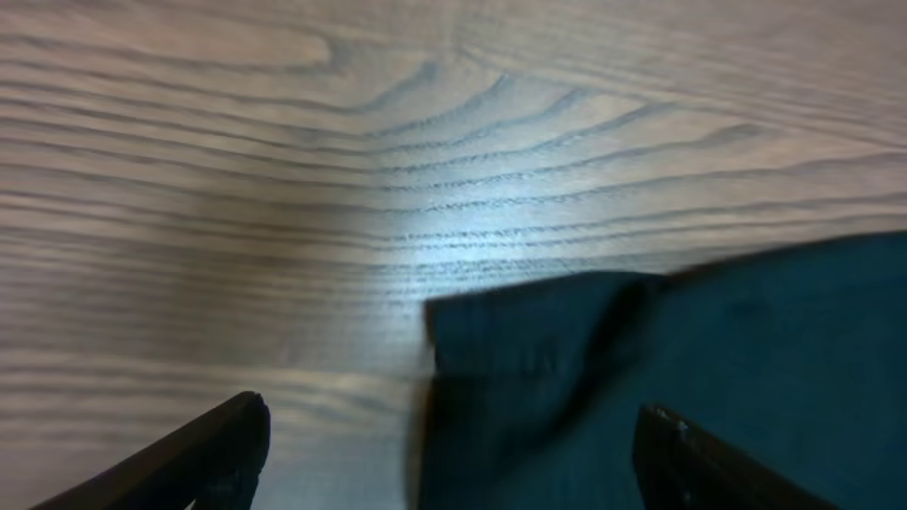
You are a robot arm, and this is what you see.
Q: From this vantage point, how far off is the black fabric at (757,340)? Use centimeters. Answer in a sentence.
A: The black fabric at (757,340) sits 19.9 cm from the camera.
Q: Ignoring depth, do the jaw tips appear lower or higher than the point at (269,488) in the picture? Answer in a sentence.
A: In the picture, the jaw tips appear higher than the point at (269,488).
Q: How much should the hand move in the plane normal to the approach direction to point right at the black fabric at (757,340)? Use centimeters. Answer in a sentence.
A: To line the gripper up with the black fabric at (757,340) in its own frame, it should move 13.3 cm to the right and 4.8 cm down.
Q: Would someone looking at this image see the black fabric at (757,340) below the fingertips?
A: No.
